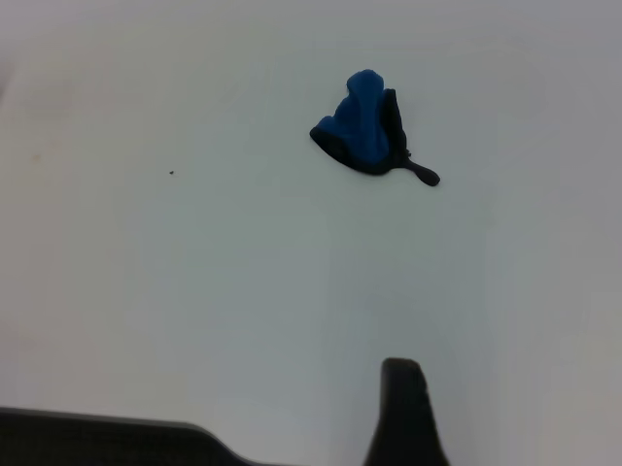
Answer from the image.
The camera's distance to the point at (363, 361) comes out to 48.3 cm.
From the viewpoint of this photo, the point at (152, 270) is 53.7 cm away.
The direct distance between the point at (161, 166) and the point at (363, 361) works out to 28.6 cm.
The camera sees the point at (355, 265) at a depth of 53.3 cm.
Out of the point at (161, 166) and the point at (99, 364), closest to the camera is the point at (99, 364).
